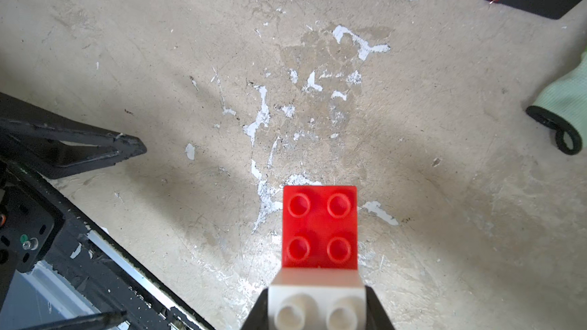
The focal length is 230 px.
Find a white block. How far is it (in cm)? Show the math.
Pixel: (316, 303)
Endpoints: (269, 321), (365, 321)
Size in pixels = 365 - 269 = 96 px
Physical size ≈ 3.0 cm
Distance = focal length × physical size / size in pixels = 230 × 3.0 / 96 = 7.2 cm
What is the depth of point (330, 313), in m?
0.070
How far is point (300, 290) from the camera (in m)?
0.074
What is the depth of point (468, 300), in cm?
20.7
